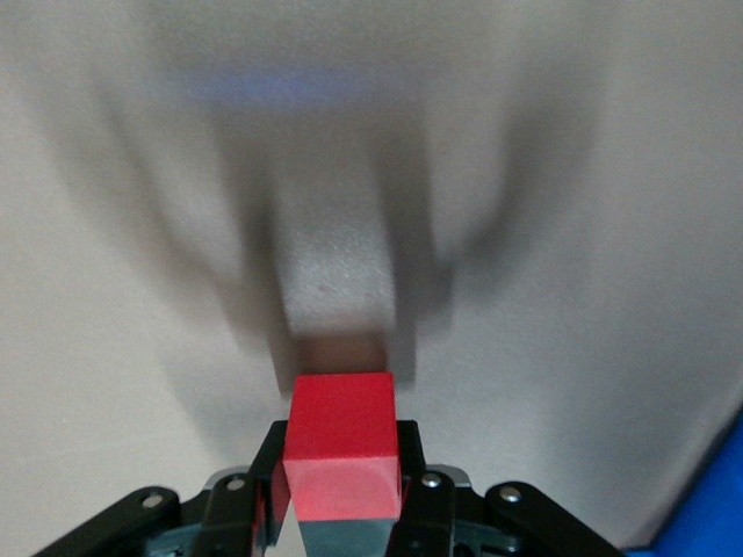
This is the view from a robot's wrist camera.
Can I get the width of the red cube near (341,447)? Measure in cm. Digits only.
3.4

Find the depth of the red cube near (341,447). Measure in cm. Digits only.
13.2

